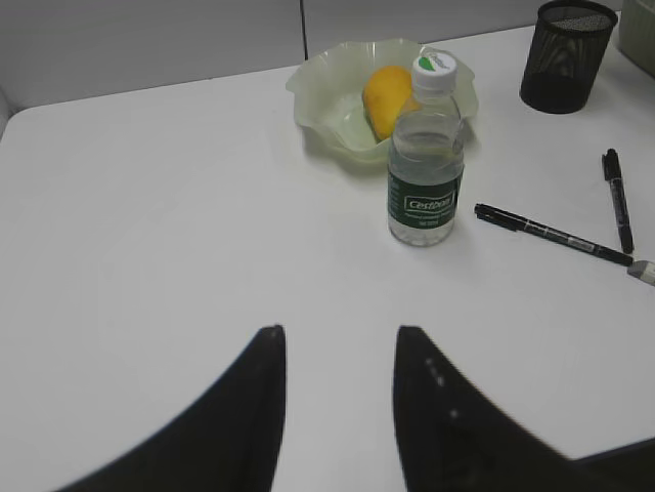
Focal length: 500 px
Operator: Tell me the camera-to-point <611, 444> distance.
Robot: roughly 335mm
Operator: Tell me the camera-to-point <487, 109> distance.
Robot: roughly 603mm
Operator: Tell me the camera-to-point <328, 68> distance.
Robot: roughly 614mm
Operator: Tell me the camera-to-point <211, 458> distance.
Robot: roughly 68mm
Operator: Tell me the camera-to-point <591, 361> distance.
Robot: roughly 376mm
